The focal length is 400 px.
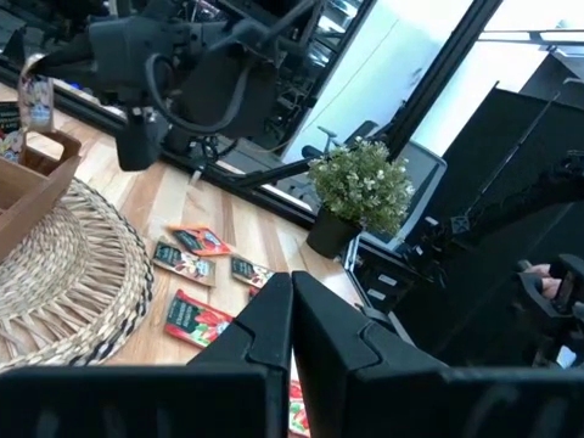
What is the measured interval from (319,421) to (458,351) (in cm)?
253.2

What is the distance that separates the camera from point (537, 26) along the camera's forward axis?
3.927 m

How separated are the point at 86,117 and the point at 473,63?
165.31 inches

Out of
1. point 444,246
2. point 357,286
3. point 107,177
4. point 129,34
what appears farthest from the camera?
point 444,246

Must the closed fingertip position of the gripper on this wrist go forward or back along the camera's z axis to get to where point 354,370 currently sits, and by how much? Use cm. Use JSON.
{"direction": "back", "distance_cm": 5.0}

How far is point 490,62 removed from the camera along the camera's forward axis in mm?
4010

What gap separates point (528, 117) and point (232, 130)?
9.095ft

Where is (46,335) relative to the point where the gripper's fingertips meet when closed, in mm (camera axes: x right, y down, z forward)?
(-174, 63, 154)

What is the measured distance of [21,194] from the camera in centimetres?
34.0

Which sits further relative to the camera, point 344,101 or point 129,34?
point 344,101

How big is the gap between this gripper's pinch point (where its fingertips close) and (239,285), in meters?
0.380

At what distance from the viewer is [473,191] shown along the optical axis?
8.677 feet

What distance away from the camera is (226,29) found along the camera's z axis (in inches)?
11.72

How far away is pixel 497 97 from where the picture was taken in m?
2.829

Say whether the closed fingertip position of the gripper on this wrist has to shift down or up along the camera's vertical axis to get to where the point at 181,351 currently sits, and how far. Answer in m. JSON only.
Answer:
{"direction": "down", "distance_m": 0.093}

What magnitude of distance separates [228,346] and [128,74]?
275 millimetres

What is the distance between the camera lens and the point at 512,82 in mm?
3967

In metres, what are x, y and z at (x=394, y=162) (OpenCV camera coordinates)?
(0.183, -0.102, 0.735)

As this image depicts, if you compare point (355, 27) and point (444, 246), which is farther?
point (355, 27)

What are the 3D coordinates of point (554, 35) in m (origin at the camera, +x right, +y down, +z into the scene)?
(2.370, -1.665, 3.805)

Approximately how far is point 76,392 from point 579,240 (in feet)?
7.943

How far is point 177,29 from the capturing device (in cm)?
30.4

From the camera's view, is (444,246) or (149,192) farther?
(444,246)

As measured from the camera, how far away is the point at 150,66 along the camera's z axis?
282 millimetres

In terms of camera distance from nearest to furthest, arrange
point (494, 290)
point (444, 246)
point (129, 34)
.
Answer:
point (129, 34) < point (444, 246) < point (494, 290)

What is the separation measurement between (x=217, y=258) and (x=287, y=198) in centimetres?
38.3

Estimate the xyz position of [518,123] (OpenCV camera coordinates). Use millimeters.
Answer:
(1405, -595, 2587)
